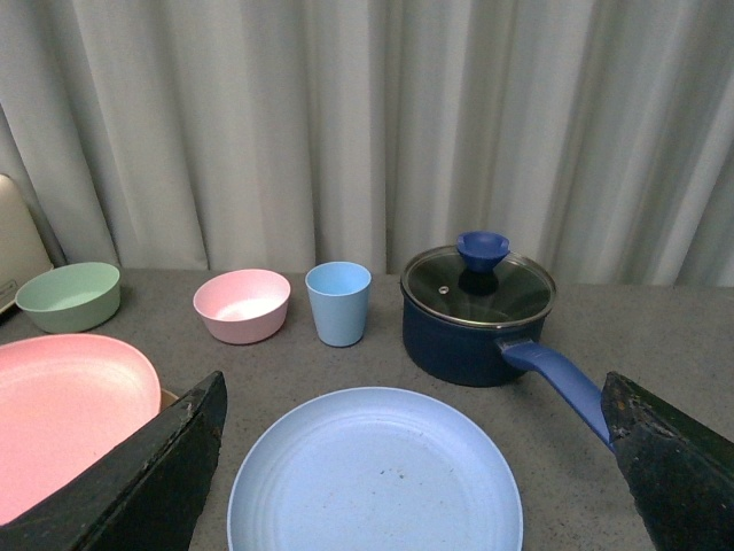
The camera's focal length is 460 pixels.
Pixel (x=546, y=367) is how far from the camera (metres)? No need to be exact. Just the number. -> 0.39
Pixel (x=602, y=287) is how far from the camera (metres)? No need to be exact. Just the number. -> 0.70
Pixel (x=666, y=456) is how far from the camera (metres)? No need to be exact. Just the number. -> 0.08
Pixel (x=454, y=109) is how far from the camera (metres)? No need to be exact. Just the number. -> 0.61
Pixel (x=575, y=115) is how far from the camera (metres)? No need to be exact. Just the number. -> 0.60
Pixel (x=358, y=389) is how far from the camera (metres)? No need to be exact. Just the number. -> 0.46
